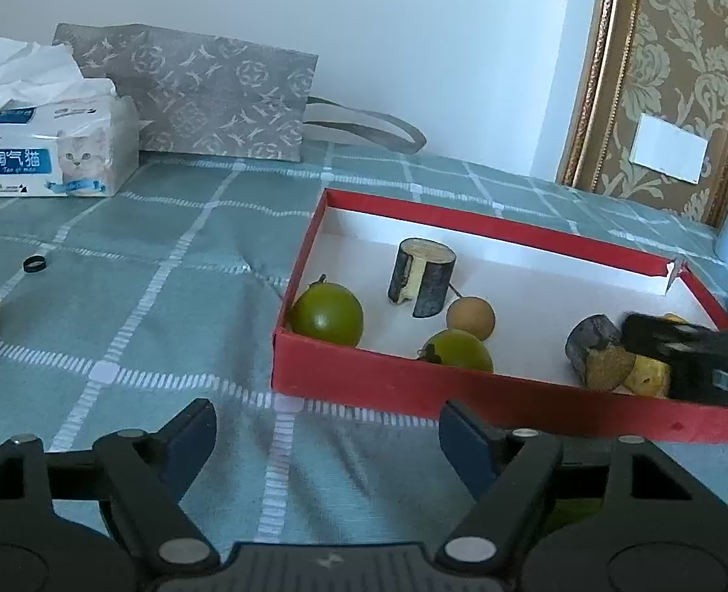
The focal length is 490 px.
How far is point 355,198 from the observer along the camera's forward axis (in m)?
0.36

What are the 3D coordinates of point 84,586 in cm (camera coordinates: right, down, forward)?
(-3.5, 3.8, 4.7)

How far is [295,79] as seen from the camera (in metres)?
0.46

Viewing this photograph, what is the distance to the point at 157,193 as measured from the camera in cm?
39.0

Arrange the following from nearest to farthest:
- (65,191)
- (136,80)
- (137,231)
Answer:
(137,231) < (65,191) < (136,80)

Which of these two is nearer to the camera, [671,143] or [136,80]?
[136,80]

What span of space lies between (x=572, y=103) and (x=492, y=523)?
2.577ft

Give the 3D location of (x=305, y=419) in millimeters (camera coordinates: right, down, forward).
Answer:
(-25, 53, 205)

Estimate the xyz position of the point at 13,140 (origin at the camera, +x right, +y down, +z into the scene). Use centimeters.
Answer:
(-28.9, -13.0, 31.3)

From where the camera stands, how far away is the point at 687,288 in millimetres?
356

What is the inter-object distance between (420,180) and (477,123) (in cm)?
33.0

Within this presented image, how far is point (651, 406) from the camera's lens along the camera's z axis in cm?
20.5

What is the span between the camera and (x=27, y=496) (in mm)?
61

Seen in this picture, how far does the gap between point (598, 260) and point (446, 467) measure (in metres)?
0.26

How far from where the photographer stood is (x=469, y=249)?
37.0 centimetres

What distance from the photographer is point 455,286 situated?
1.074 ft

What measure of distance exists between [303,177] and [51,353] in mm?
318

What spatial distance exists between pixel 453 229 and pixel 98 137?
0.29 metres

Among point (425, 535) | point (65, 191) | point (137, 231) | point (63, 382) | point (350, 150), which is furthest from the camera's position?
point (350, 150)

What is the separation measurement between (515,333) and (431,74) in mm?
596

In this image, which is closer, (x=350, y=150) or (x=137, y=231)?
(x=137, y=231)

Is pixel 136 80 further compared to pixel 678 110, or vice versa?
pixel 678 110

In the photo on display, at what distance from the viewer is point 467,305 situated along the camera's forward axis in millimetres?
263
